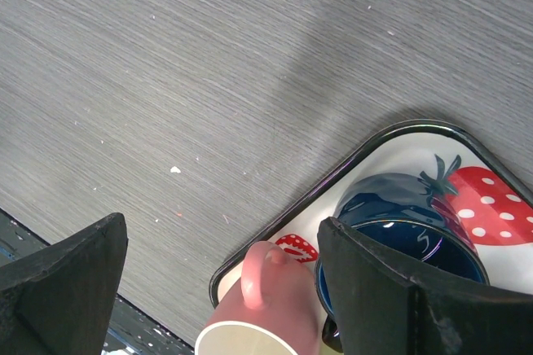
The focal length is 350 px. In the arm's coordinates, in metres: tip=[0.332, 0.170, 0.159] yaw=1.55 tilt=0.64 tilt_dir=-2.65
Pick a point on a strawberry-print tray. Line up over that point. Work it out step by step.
Strawberry-print tray: at (526, 243)
Spot straight below the gripper: (288, 144)
Offset right in the picture ≈ 0.168 m
Offset up in the picture ≈ -0.055 m
Picture right, in the arm's axes = (cos(yaw), sin(yaw)) = (cos(1.55), sin(1.55)) = (0.021, 1.000)
Picture up, in the arm's axes = (-sin(yaw), cos(yaw)) = (-1.000, 0.021)
Move = offset right × picture right + offset up × picture up = 0.168 × (0.021, 1.000) + (-0.055) × (-1.000, 0.021) = (0.059, 0.167) m
New position = tip + move = (0.332, 0.170) + (0.059, 0.167) = (0.391, 0.337) m
Length of the move = √(0.059² + 0.167²) = 0.177 m
Lined up already (within 0.02 m)? 0.177 ≥ 0.02, so no
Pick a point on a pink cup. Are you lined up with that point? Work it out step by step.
Pink cup: at (260, 333)
Spot straight below the gripper: (288, 144)
Offset right in the picture ≈ 0.003 m
Offset up in the picture ≈ -0.113 m
Picture right, in the arm's axes = (cos(yaw), sin(yaw)) = (cos(1.55), sin(1.55)) = (0.021, 1.000)
Picture up, in the arm's axes = (-sin(yaw), cos(yaw)) = (-1.000, 0.021)
Move = offset right × picture right + offset up × picture up = 0.003 × (0.021, 1.000) + (-0.113) × (-1.000, 0.021) = (0.113, 0.001) m
New position = tip + move = (0.332, 0.170) + (0.113, 0.001) = (0.445, 0.171) m
Length of the move = √(0.113² + 0.001²) = 0.113 m
Lined up (within 0.02 m)? 0.113 ≥ 0.02, so no
